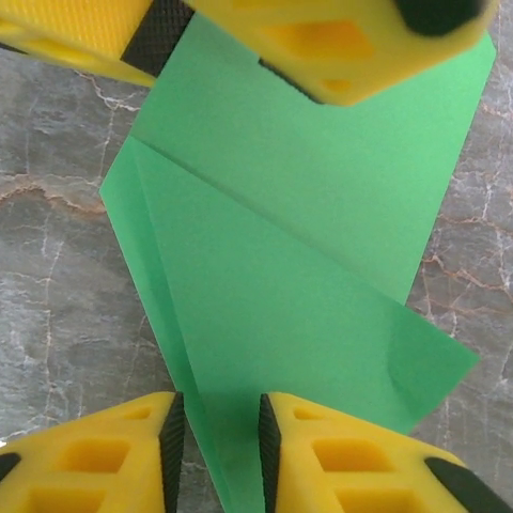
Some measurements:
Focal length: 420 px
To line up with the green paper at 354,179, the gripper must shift right.
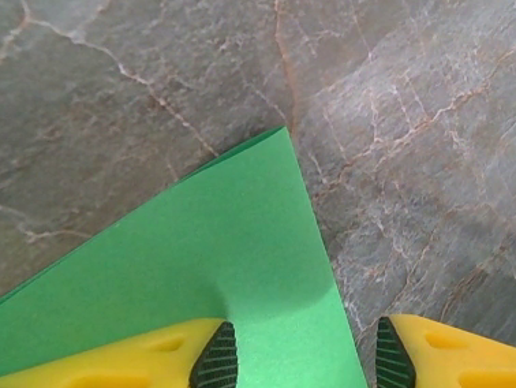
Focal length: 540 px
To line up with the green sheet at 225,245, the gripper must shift left.
